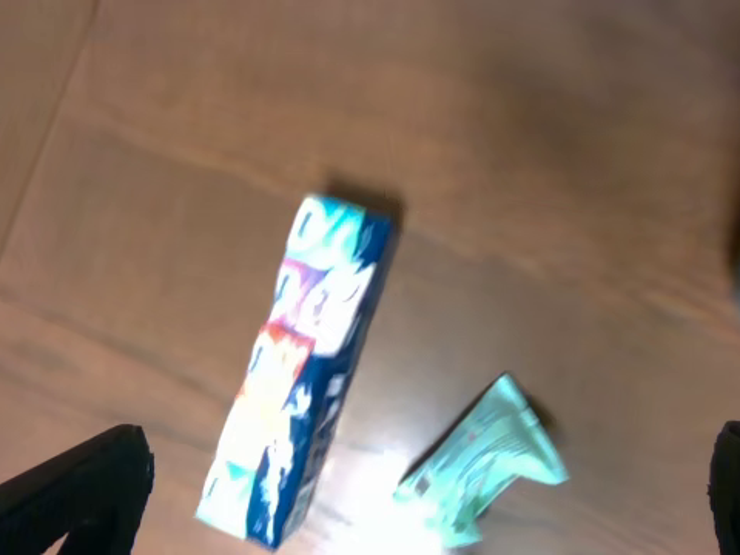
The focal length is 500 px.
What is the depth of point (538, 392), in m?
0.405
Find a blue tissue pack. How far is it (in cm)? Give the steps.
Location: (282, 418)
Endpoints: (251, 356), (346, 388)
Size in pixels = √((346 - 251)² + (388 - 356)²) = 100 px
Real size ≈ 8.2 cm
Distance from the camera = focal length × real size / size in pixels = 500 × 8.2 / 100 = 41.0 cm
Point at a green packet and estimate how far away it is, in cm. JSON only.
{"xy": [495, 449], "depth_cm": 36.2}
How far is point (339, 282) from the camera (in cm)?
38.0
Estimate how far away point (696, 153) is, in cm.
40.1
